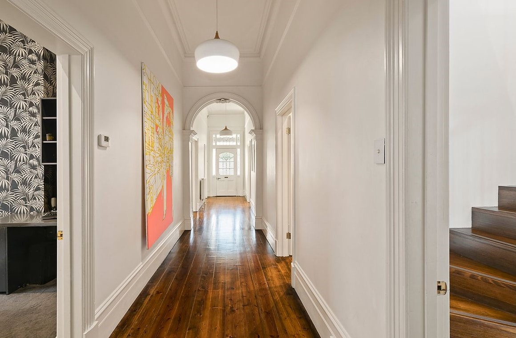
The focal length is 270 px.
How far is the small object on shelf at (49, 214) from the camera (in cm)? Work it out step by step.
Endpoints: (41, 217), (57, 215)
True span ≈ 15.6 cm
Span in the image = √((57 − 41)² + (217 − 215)²) = 16 px
Depth = focal length × true span ÷ span in the image = 270 × 15.6 ÷ 16 = 263.2 cm
